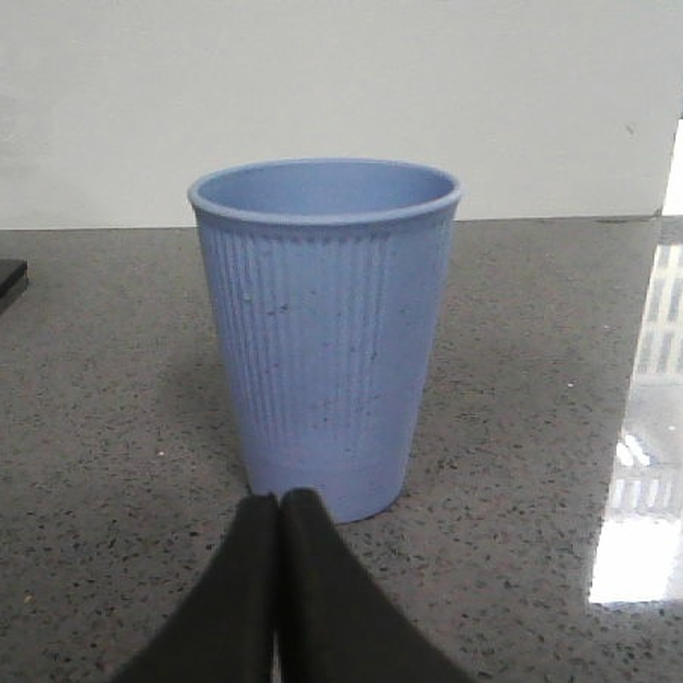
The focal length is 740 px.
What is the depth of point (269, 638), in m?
0.08
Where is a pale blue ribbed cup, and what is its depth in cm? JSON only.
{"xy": [324, 333], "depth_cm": 20.2}
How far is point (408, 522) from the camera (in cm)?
24.1
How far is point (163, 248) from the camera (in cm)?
51.1
